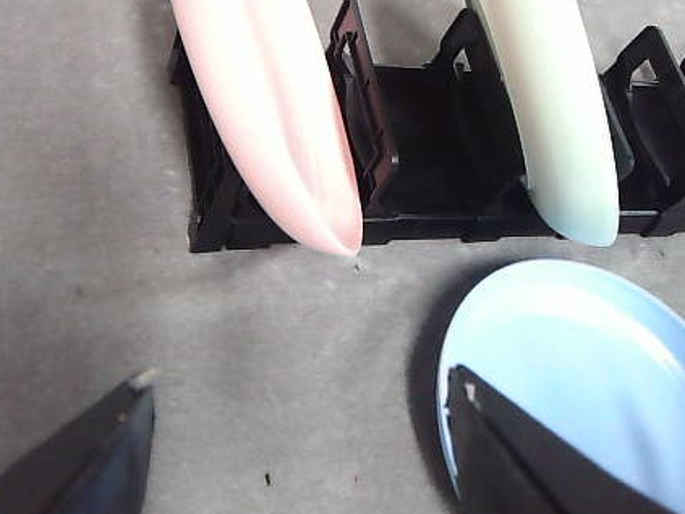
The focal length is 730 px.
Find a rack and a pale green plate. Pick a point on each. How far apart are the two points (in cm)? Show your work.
Rack: at (420, 149), depth ≈ 44.4 cm
Pale green plate: at (541, 52), depth ≈ 29.9 cm
Difference across the image ≈ 3.7 cm
Depth difference = 44.4 − 29.9 = 14.5 cm
Straight-line distance = √(difference across the image² + depth difference²) = √(3.7² + 14.5²) = 15.0 cm
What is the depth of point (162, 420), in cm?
33.2
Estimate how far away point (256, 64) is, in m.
0.27
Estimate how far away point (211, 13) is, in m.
0.26
